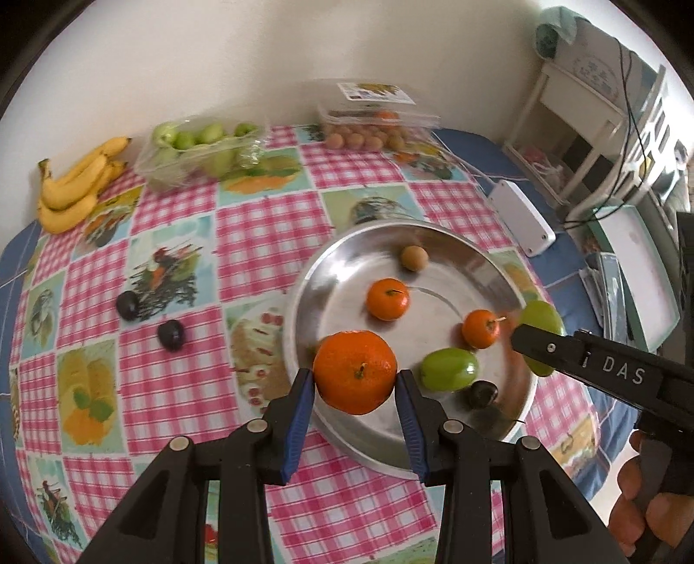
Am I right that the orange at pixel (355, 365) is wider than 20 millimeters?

Yes.

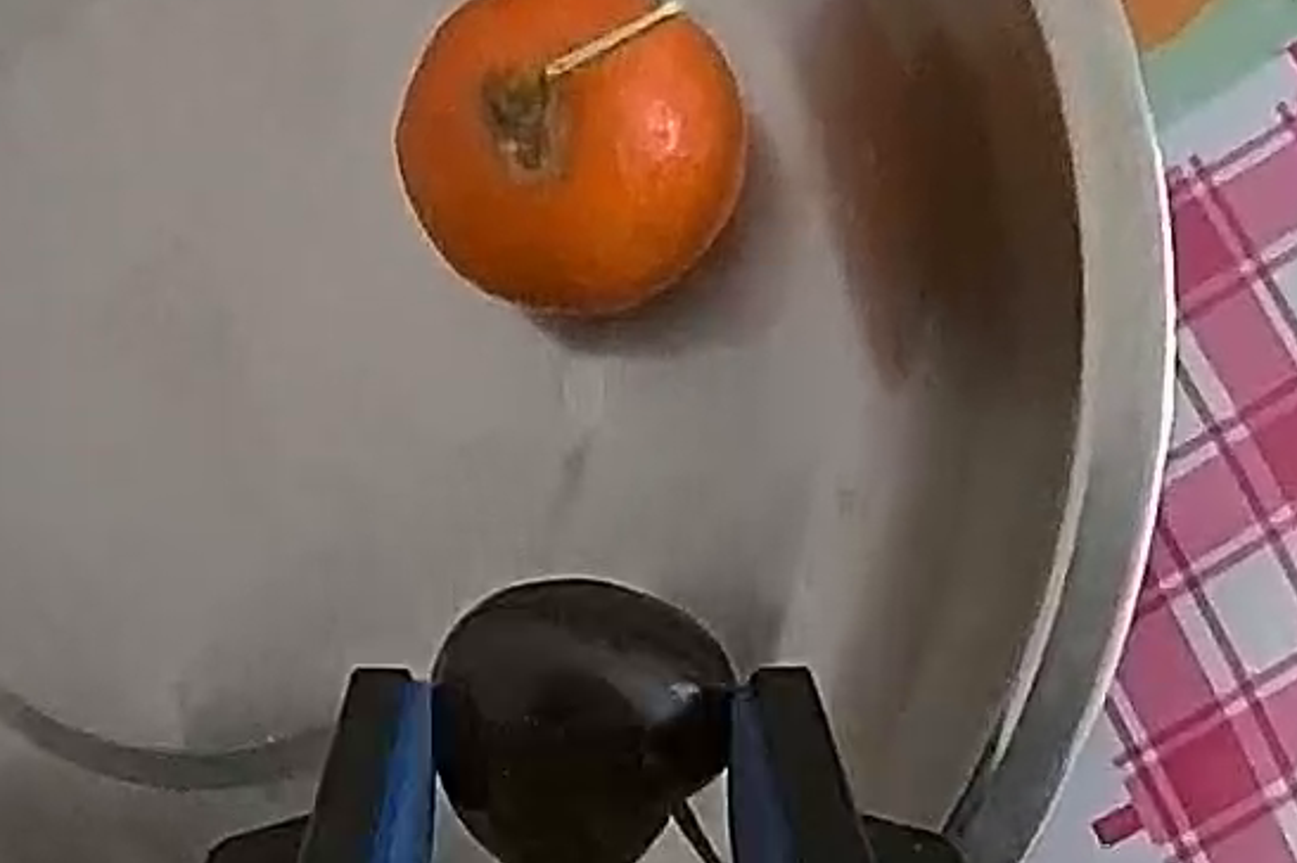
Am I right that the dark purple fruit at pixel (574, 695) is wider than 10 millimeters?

Yes.

